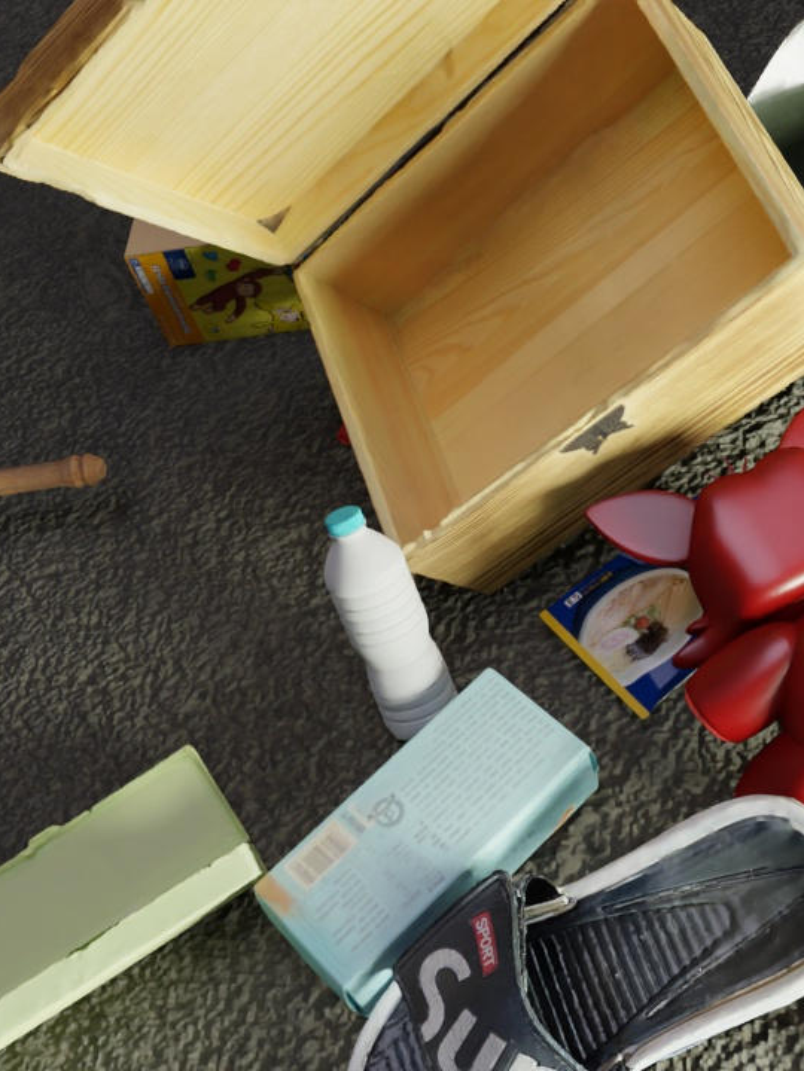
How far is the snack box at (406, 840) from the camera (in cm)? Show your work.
Opposite edges: (302, 960), (557, 719)
Physical size: about 17.9 cm
Size in the image = sqrt((557 - 302)^2 + (960 - 719)^2) = 351 px
Focal length: about 1370 px
Depth = focal length * physical size / size in the image = 1370 * 17.9 / 351 = 69.9 cm
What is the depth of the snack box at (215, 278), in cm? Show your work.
Opposite edges: (128, 269), (307, 325)
Physical size: about 13.3 cm
Size in the image = sqrt((307 - 128)^2 + (325 - 269)^2) = 188 px
Depth = focal length * physical size / size in the image = 1370 * 13.3 / 188 = 96.9 cm
